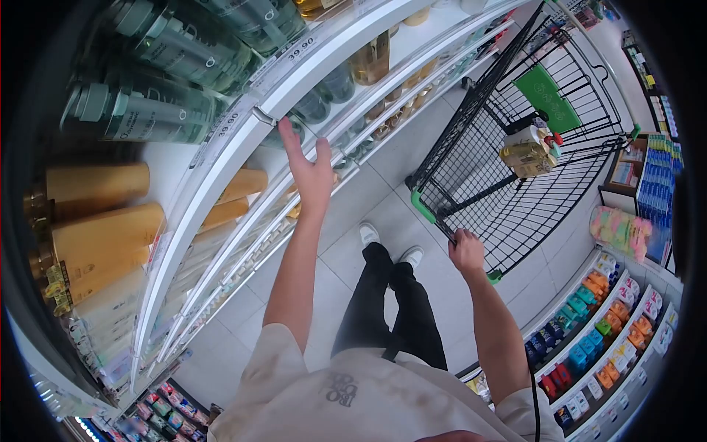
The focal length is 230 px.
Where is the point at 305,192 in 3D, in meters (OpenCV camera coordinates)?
(-0.061, -0.053, 0.345)

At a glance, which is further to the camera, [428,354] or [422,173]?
[422,173]

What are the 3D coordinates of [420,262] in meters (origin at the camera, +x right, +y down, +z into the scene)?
(0.452, 0.214, 1.274)

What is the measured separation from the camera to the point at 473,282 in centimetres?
43.5

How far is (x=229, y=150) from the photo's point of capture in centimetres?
22.8

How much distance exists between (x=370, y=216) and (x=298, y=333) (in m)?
1.018

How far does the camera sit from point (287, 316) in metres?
0.338

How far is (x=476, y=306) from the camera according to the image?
1.222ft

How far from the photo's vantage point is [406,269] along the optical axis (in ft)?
3.968

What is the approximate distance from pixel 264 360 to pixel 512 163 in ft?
3.290

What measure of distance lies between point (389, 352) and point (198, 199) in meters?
0.539

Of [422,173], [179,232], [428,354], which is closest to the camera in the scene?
[179,232]

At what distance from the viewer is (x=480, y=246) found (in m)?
0.493

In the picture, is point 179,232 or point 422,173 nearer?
point 179,232

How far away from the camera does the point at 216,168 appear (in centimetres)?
23.6

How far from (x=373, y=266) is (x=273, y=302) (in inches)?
32.99

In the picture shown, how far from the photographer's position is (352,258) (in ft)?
4.544

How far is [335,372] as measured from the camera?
24.6 cm

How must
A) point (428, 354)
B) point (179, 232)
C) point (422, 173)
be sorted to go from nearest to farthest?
1. point (179, 232)
2. point (428, 354)
3. point (422, 173)

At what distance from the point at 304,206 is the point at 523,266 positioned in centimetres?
166.2

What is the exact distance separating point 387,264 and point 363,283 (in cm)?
26.6

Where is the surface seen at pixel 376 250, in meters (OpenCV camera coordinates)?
(0.178, 0.137, 1.260)
